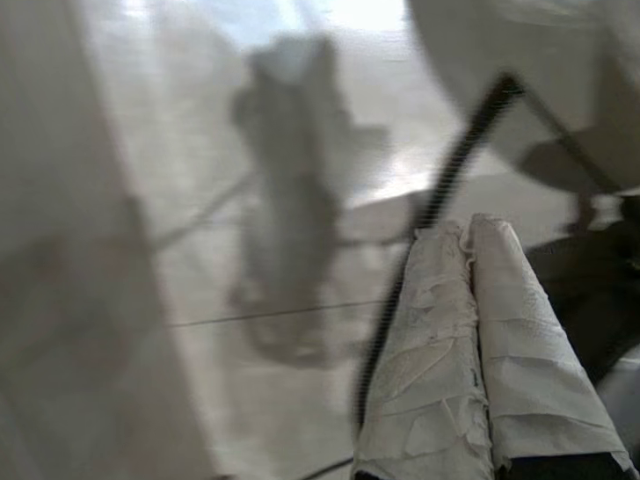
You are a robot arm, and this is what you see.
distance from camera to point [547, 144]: 56.4 centimetres
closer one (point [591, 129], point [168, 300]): point [591, 129]
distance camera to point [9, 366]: 39.9 centimetres
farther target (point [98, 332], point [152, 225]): point [152, 225]
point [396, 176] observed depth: 59.1 centimetres
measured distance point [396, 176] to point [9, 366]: 36.9 centimetres
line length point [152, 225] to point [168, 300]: 8.7 centimetres
